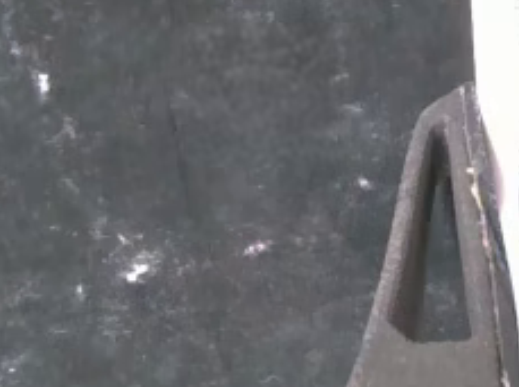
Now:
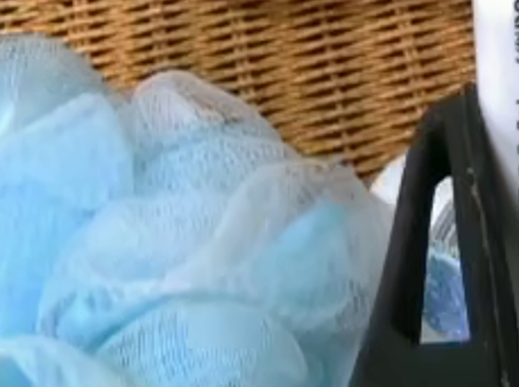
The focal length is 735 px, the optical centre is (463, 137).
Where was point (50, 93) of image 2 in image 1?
out of view
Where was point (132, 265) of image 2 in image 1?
out of view
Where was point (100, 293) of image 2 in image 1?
out of view
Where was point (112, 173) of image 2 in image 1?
out of view
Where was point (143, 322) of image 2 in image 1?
out of view
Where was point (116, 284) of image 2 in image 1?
out of view
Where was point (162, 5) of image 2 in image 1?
out of view
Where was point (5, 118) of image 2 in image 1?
out of view
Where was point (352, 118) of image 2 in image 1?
out of view
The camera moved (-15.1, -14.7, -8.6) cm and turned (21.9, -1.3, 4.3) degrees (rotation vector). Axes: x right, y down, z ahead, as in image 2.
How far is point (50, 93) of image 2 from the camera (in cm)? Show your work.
In image 1: out of view, so can't triangulate
Estimated depth ≈ 16.0 cm
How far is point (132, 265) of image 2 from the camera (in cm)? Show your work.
In image 1: out of view, so can't triangulate
Estimated depth ≈ 14.0 cm
